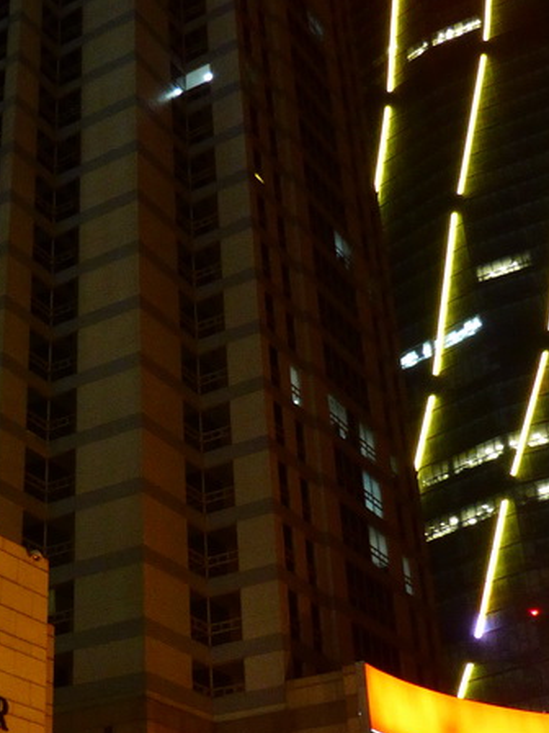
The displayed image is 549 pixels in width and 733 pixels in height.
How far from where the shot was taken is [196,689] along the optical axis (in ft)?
169

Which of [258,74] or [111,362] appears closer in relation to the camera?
[111,362]

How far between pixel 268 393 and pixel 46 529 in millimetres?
12509

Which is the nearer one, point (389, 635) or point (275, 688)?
point (275, 688)

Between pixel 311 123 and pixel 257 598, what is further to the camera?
pixel 311 123

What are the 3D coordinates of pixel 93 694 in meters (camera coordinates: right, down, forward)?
(-7.48, 13.57, 49.08)

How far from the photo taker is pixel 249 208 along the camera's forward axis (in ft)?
206

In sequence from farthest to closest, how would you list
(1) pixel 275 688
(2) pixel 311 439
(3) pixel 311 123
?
(3) pixel 311 123
(2) pixel 311 439
(1) pixel 275 688

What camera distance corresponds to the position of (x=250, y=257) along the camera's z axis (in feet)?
202

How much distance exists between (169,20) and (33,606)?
46.3 metres

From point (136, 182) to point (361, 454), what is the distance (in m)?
19.7

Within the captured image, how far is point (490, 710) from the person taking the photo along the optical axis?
5430cm

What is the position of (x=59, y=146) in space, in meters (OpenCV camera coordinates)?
(-12.01, -12.32, 65.93)

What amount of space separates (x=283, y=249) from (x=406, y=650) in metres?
22.7

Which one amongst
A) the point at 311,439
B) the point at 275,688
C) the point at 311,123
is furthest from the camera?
the point at 311,123

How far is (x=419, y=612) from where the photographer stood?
2688 inches

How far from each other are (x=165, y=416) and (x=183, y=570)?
7305 mm

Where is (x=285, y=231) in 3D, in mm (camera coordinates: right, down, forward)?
(536, -7607, 67814)

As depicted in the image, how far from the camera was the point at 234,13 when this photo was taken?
69.1 m

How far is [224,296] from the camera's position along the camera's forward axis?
61.1m

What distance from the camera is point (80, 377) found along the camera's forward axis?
57235 mm

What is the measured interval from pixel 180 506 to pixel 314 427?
33.3ft

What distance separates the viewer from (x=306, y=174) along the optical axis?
7299 cm
